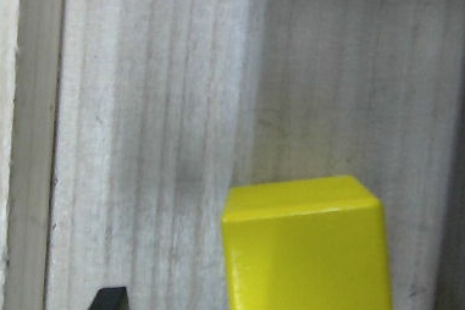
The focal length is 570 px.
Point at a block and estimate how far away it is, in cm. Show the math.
Location: (308, 271)
Edge pixels: (226, 279), (388, 262)
Span in the image = sqrt((388 - 226)^2 + (279 - 262)^2) = 163 px
True span ≈ 4.9 cm
Depth = focal length * true span / span in the image = 570 * 4.9 / 163 = 17.1 cm
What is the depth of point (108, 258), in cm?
22.3
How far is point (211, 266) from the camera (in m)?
0.222
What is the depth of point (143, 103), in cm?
21.7
